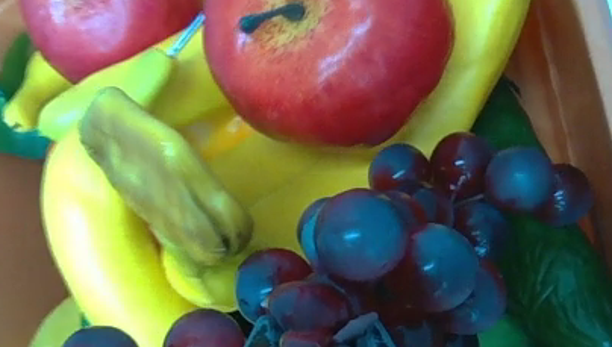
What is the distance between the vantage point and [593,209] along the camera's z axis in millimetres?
223

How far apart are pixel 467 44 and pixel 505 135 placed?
0.133ft

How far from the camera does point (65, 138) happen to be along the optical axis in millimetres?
214

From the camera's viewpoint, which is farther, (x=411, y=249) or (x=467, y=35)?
(x=467, y=35)

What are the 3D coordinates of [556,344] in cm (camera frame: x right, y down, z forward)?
(7.5, 5.1, 19.1)

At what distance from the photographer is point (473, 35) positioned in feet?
0.73

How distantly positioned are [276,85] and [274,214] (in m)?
0.06

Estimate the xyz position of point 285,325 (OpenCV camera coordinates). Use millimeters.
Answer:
(-5, 31, 132)

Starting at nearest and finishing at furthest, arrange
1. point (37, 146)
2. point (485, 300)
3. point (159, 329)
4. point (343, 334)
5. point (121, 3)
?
1. point (343, 334)
2. point (485, 300)
3. point (159, 329)
4. point (121, 3)
5. point (37, 146)

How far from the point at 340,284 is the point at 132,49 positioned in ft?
0.51

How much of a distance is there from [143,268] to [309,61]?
85 millimetres

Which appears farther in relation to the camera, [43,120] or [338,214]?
[43,120]

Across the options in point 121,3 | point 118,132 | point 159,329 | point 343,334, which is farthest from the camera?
point 121,3

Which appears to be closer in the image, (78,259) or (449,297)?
(449,297)

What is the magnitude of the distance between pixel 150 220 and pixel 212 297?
3.0 centimetres

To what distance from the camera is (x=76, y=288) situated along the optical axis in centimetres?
20.9

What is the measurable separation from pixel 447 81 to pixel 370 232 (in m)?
0.10

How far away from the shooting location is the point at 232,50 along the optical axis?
7.66 inches

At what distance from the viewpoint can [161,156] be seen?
0.18 meters

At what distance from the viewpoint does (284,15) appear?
0.610 ft

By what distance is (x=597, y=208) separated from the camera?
0.695 feet

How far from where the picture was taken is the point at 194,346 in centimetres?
15.3

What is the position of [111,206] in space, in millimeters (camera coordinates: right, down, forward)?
(-63, 11, 211)
